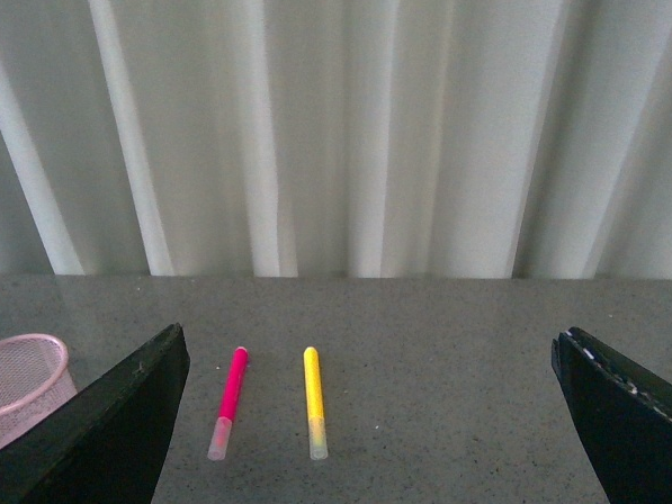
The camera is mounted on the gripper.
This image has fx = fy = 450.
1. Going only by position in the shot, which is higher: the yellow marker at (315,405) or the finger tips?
The finger tips
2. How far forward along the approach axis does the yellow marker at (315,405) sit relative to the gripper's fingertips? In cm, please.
21.5 cm
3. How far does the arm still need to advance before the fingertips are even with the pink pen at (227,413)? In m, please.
0.208 m
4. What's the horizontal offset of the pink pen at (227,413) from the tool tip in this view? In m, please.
Left by 0.103 m
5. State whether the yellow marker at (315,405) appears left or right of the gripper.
Left
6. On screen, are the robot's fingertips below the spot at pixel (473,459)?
No
